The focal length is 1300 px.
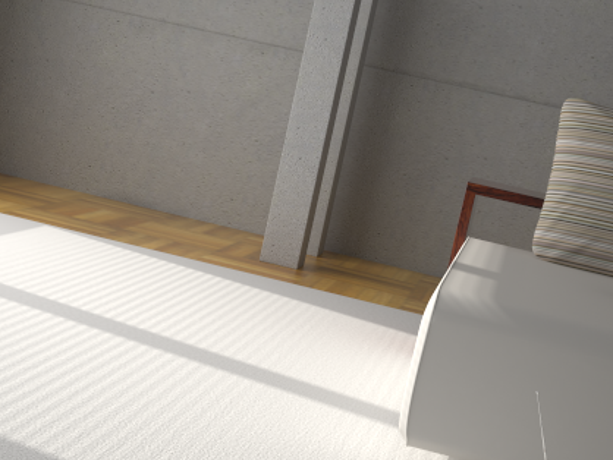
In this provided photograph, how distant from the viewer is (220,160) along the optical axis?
757cm

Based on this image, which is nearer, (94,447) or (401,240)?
(94,447)

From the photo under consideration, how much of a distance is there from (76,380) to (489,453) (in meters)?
1.20

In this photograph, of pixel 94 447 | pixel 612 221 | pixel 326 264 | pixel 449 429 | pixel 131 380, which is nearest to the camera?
pixel 94 447

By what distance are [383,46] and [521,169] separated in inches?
41.3

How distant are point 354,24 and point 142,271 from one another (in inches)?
70.6

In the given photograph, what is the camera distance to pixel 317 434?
146 inches

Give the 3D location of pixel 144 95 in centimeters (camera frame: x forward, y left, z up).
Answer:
(762, 95, 79)

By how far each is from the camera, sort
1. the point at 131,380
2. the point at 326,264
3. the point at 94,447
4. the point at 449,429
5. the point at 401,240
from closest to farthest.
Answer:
the point at 94,447 → the point at 449,429 → the point at 131,380 → the point at 326,264 → the point at 401,240

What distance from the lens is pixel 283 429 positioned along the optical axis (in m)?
3.69

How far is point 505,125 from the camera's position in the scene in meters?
7.26

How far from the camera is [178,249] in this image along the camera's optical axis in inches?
252

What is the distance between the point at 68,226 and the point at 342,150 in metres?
1.62

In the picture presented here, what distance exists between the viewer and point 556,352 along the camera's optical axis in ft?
11.0

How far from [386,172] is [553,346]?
4.10 metres

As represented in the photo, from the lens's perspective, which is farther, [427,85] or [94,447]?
[427,85]

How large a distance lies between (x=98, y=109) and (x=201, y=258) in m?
1.77

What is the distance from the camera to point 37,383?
3.63 metres

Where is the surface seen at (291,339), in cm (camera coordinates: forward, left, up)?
(490, 6, -41)

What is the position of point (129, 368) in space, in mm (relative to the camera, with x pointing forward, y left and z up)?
(3996, 540, -424)

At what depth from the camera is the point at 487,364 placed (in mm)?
3387

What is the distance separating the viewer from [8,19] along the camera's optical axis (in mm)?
7726

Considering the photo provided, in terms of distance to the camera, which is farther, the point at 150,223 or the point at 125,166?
the point at 125,166
